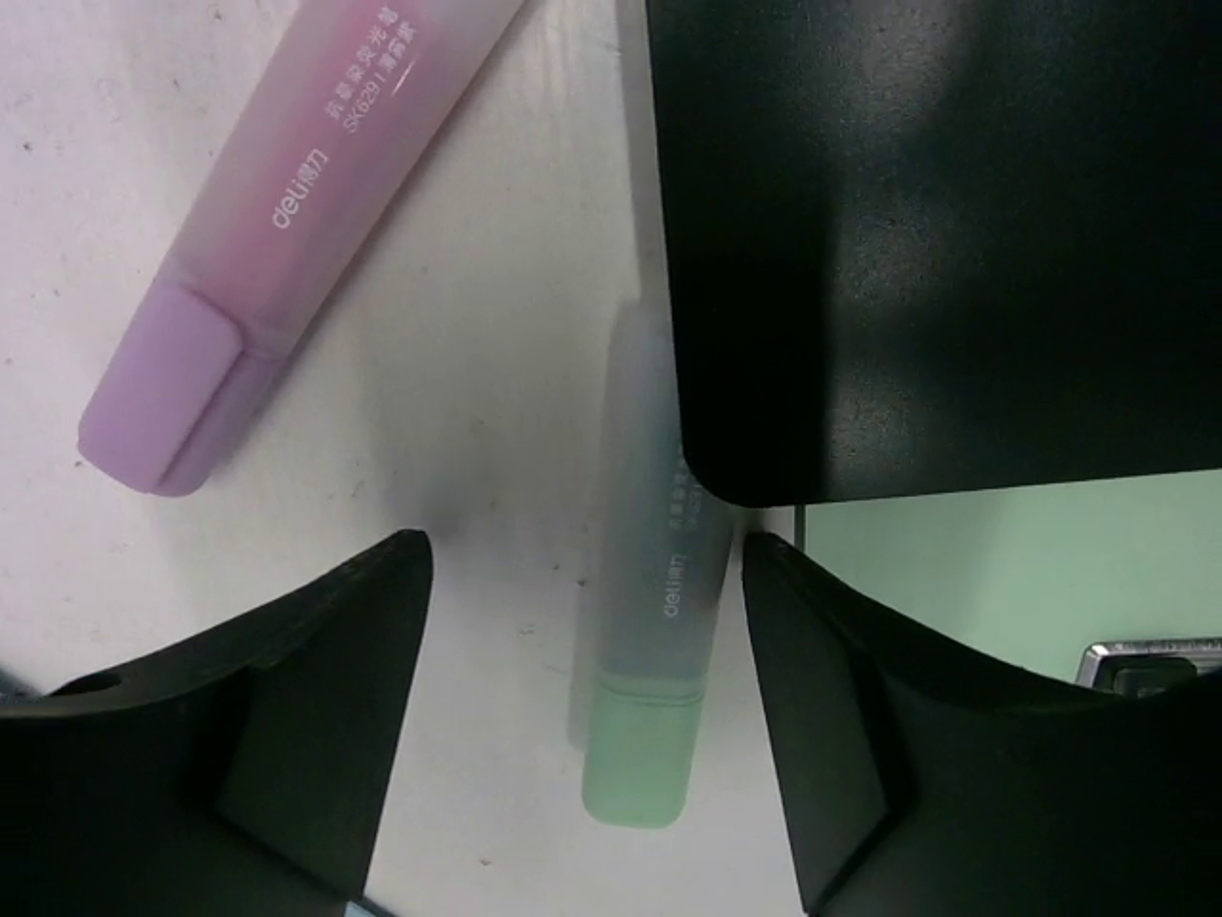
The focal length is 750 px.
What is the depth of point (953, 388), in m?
0.130
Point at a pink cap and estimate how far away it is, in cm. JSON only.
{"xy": [180, 390], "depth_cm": 12.8}
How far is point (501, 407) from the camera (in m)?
0.141
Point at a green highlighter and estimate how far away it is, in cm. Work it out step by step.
Position in the image: (669, 533)
Opposite edges: (598, 564), (723, 573)
Span in the image = sqrt((723 - 598)**2 + (573 - 564)**2) = 125 px
Real span ~ 2.6 cm
Distance from the camera = focal length * real span / span in the image = 750 * 2.6 / 125 = 15.6 cm
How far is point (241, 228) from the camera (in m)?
0.117
